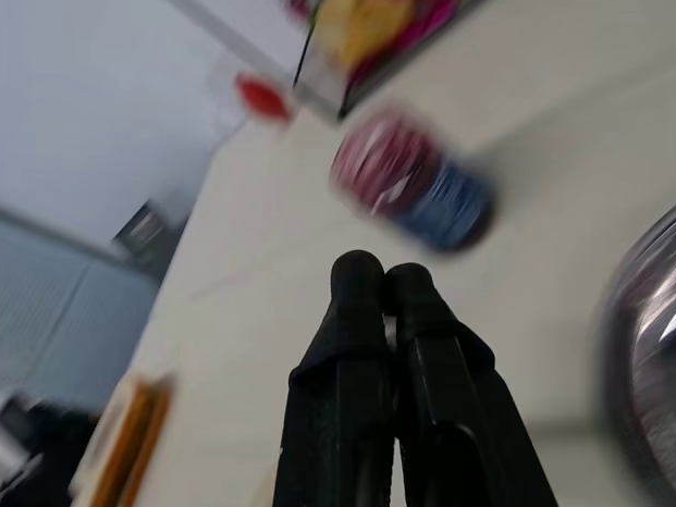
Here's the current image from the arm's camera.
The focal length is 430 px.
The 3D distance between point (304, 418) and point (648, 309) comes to 0.144 metres.
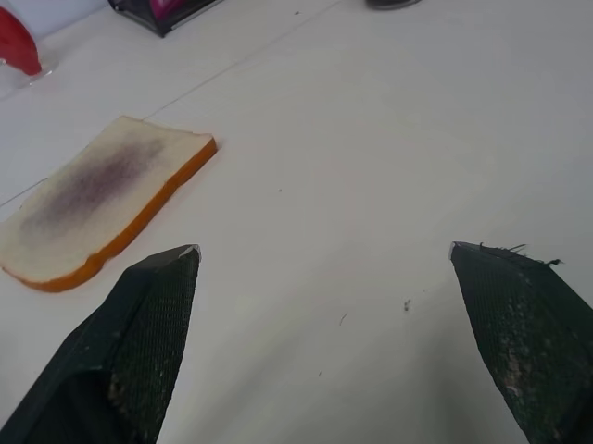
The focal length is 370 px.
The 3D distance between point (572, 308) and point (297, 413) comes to 0.094 metres.
